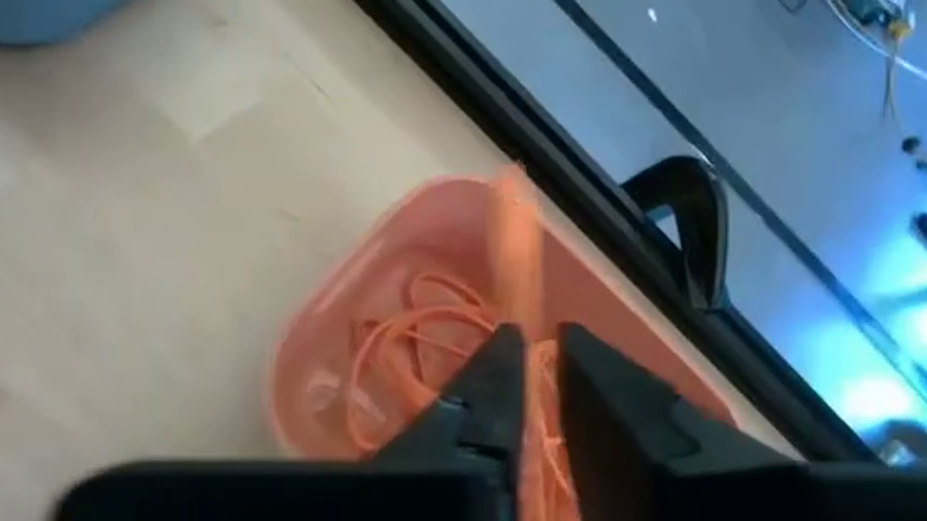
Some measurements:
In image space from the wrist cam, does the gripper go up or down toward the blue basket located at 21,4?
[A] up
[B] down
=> [A]
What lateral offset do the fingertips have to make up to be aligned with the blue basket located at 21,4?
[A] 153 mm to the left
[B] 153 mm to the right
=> [A]
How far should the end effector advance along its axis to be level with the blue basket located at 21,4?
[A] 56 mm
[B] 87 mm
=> [B]
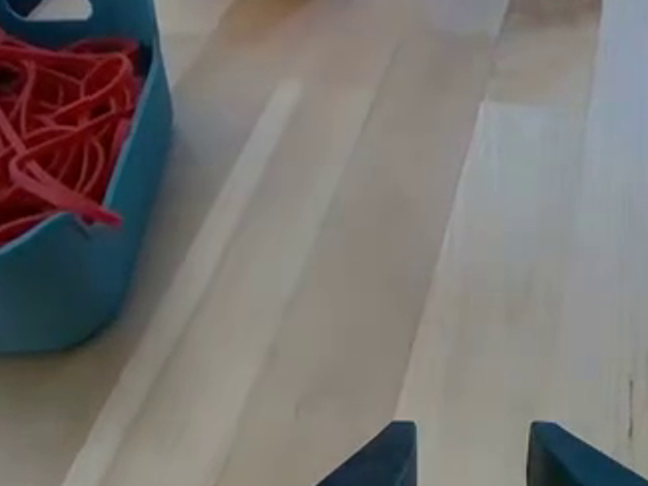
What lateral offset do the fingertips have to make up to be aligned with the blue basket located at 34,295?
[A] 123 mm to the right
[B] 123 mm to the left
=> [B]
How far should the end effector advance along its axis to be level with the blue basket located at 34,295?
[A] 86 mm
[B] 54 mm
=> [A]
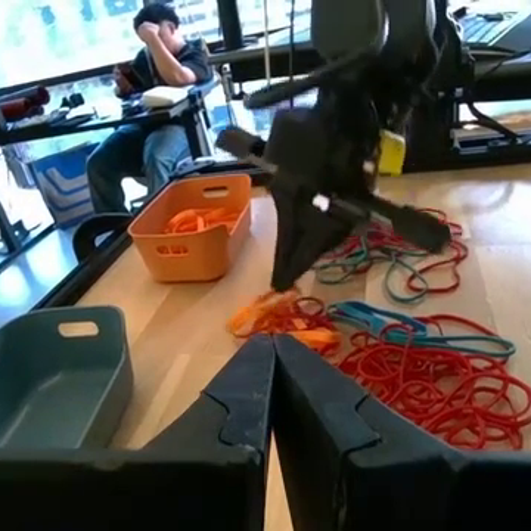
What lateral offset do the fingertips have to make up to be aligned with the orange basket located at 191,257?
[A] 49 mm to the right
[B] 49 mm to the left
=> [B]
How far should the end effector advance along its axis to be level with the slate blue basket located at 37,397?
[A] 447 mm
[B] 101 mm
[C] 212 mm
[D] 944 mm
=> [C]
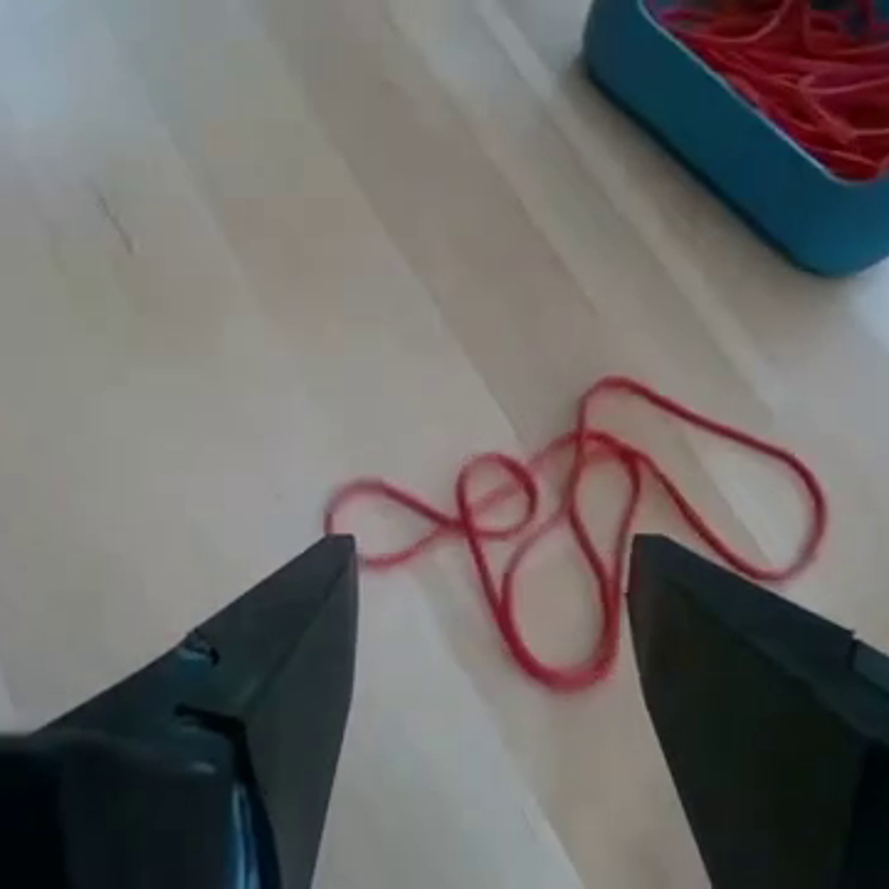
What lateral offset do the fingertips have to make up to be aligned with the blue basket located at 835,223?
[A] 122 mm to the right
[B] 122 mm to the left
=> [A]
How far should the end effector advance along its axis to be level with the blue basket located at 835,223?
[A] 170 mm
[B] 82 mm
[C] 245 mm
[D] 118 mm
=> [A]
